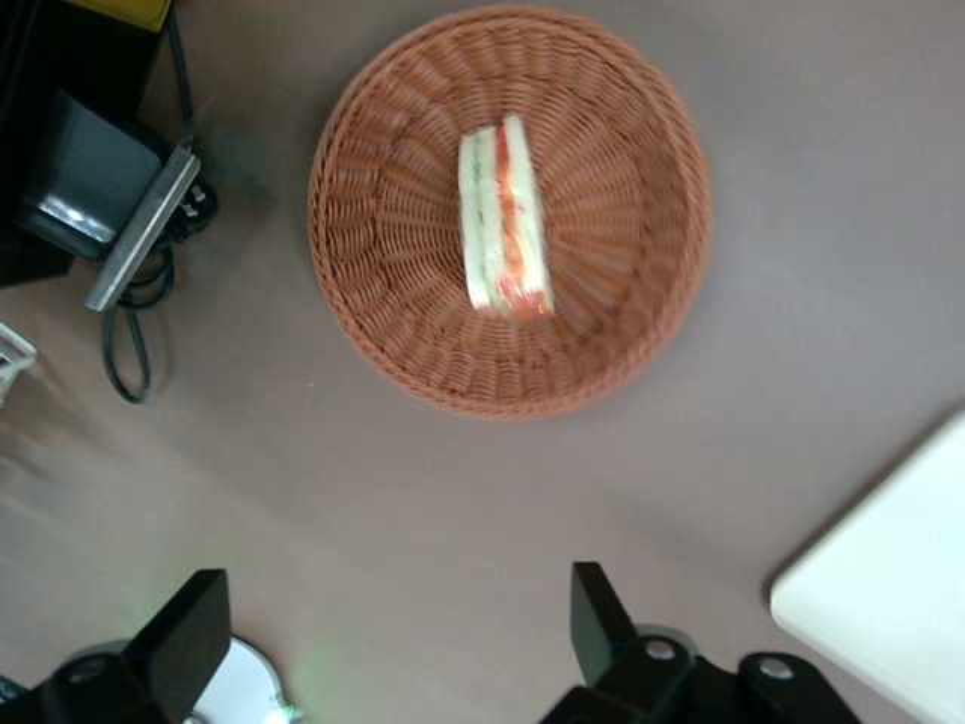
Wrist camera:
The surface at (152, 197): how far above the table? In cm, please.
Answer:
around 8.3 centimetres
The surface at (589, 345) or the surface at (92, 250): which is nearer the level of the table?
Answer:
the surface at (589, 345)
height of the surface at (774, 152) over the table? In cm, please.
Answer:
around 0.0 centimetres
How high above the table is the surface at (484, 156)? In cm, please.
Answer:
around 5.8 centimetres
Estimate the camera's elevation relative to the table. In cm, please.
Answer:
around 49.1 centimetres
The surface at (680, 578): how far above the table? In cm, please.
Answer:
around 0.0 centimetres
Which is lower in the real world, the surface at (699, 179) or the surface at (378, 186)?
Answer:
the surface at (378, 186)
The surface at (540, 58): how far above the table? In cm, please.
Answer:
around 2.7 centimetres
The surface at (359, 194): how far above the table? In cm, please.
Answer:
around 2.5 centimetres
